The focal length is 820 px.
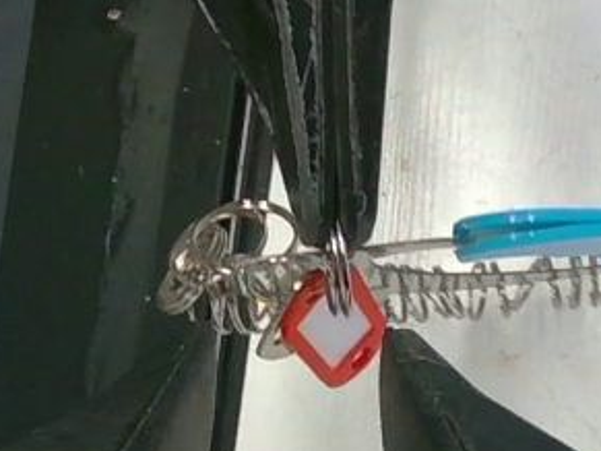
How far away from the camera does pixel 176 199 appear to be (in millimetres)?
427

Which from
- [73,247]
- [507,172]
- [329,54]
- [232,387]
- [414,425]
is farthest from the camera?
[73,247]

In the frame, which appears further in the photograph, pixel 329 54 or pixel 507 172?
pixel 507 172

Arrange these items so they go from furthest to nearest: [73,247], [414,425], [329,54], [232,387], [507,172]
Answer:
1. [73,247]
2. [232,387]
3. [507,172]
4. [329,54]
5. [414,425]

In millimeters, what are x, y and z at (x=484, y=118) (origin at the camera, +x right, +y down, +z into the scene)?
(85, -49, 376)

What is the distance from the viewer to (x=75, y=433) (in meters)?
0.09

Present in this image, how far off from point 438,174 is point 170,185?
141 millimetres

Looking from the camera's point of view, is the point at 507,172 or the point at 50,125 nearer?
the point at 507,172

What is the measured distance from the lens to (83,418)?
0.322 feet

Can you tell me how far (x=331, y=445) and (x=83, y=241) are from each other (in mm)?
174

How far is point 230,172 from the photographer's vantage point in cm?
42.0

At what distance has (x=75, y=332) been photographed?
439mm

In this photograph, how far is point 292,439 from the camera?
1.286 ft

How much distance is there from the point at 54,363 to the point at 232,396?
0.348ft

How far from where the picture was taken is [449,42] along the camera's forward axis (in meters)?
0.39

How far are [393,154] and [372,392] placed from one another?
0.370 feet

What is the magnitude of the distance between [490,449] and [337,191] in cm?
6.2

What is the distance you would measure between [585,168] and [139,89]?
0.23 m

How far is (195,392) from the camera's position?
128 millimetres

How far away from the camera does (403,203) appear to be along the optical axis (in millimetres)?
385

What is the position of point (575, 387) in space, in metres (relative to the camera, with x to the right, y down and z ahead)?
(0.119, 0.070, 0.349)

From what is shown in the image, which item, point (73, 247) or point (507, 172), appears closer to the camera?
point (507, 172)

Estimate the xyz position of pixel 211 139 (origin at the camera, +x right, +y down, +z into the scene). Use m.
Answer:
(-0.046, -0.044, 0.424)
